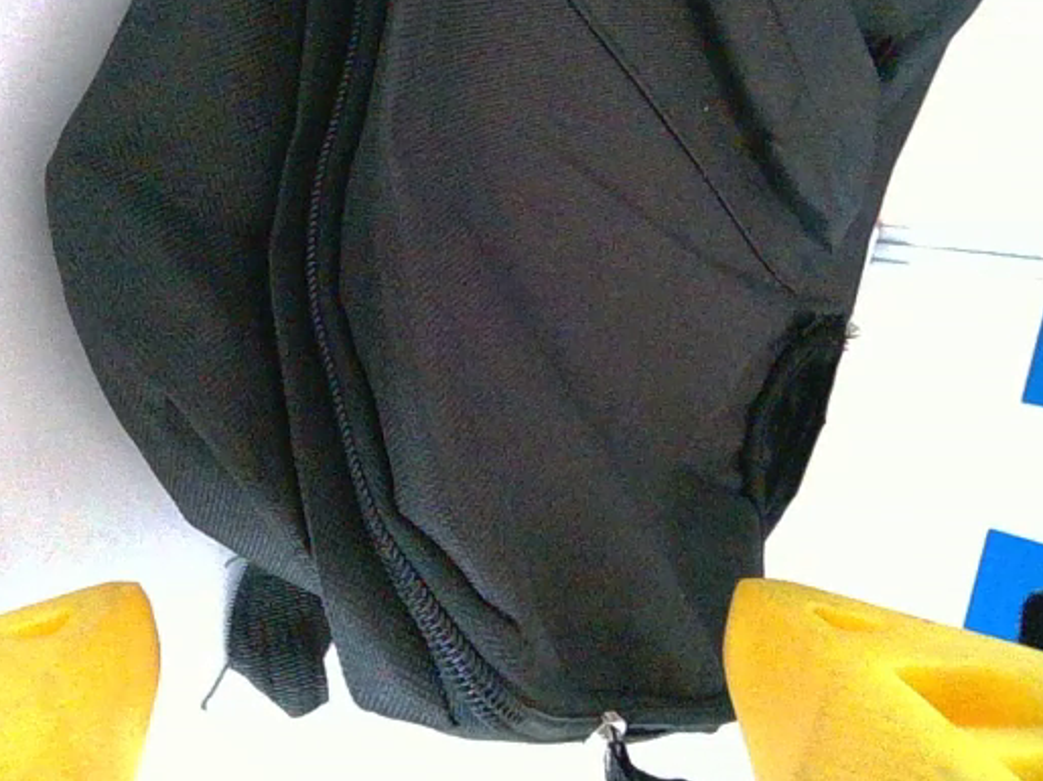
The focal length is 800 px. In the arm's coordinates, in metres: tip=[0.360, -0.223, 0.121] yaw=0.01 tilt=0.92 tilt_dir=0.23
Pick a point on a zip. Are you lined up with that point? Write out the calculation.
Zip: pixel (368, 512)
Spot straight below the gripper: (26, 422)
Error right in the image ≈ 0.040 m
Error up in the image ≈ -0.019 m
Image right, in the arm's axes = (cos(yaw), sin(yaw)) = (cos(0.01), sin(0.01)) = (1.000, 0.010)
Image up, in the arm's axes = (-sin(yaw), cos(yaw)) = (-0.010, 1.000)
Move = error right · image right + error up · image up = 0.040 · (1.000, 0.010) + (-0.019) · (-0.010, 1.000) = (0.040, -0.019) m
Target = tip + move = (0.360, -0.223) + (0.040, -0.019) = (0.400, -0.242) m
Distance to move = √(0.040² + (-0.019)²) = 0.044 m
Lined up (within 0.02 m)? 0.044 ≥ 0.02, so no
